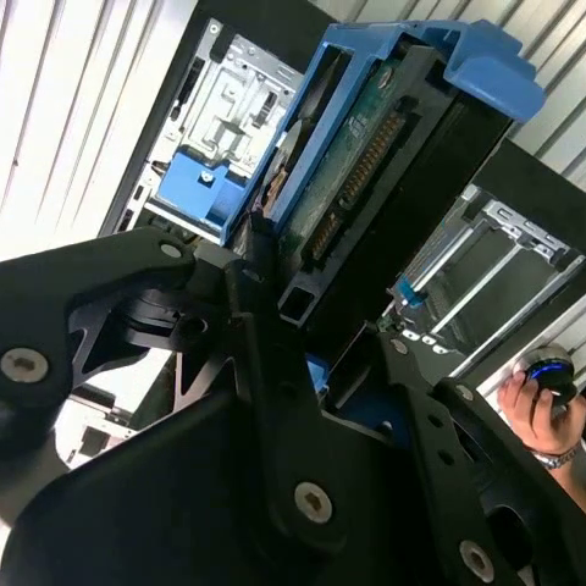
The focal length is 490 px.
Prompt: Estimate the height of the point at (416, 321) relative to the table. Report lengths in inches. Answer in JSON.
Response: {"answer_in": 5.9}

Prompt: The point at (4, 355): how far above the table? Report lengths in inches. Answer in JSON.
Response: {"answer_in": 18.0}

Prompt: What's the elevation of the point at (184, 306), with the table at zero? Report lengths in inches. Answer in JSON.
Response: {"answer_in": 16.5}

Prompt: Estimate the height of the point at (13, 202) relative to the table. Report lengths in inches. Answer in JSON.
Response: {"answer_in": 0.0}

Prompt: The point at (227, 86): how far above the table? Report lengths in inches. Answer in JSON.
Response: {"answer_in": 6.6}

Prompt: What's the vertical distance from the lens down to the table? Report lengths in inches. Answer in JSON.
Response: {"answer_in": 19.9}

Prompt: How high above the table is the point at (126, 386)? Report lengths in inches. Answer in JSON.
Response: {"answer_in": 6.3}

